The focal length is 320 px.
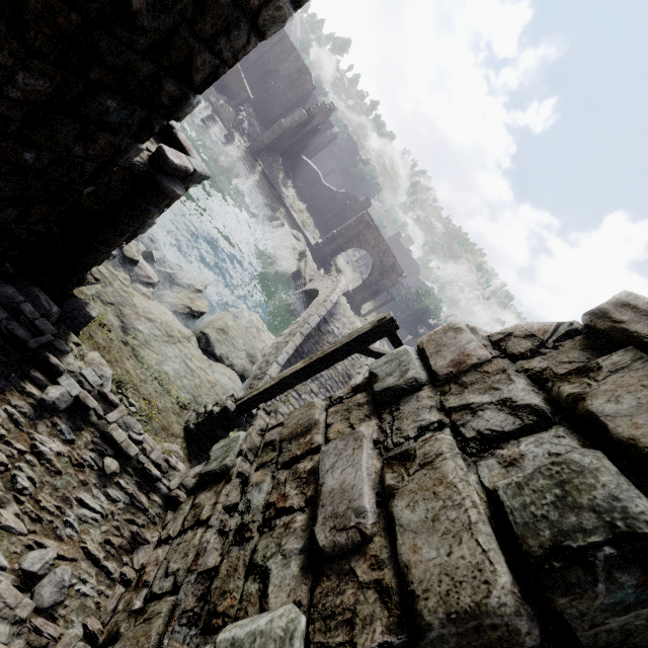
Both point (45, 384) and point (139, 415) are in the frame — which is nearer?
point (45, 384)

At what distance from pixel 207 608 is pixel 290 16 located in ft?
15.3

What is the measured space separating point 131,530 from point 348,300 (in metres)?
29.8

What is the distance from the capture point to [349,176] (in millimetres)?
64375

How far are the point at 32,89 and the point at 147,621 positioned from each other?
385 centimetres

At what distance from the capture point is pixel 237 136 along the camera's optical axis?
2798 cm

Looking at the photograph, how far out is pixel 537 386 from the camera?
232 cm

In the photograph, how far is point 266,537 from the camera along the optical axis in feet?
8.68

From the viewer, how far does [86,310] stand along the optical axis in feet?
16.6

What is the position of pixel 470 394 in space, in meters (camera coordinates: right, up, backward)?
(1.19, -0.57, -2.63)

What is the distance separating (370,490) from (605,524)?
1.36m

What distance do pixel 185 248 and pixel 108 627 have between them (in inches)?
549

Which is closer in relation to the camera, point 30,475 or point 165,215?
point 30,475

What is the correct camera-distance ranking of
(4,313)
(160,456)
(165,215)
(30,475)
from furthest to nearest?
(165,215) → (160,456) → (4,313) → (30,475)

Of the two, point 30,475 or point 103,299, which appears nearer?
point 30,475

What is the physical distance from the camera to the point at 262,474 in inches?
135

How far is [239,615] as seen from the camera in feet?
7.20

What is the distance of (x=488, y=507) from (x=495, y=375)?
1.13 metres

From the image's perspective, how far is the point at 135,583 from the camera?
3162 mm

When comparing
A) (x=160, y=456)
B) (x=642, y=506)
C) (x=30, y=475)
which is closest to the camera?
(x=642, y=506)

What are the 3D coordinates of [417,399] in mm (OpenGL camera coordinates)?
(858, -691, -2969)

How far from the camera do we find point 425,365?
335cm

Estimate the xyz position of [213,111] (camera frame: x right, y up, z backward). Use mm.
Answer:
(-8785, 16807, -25672)
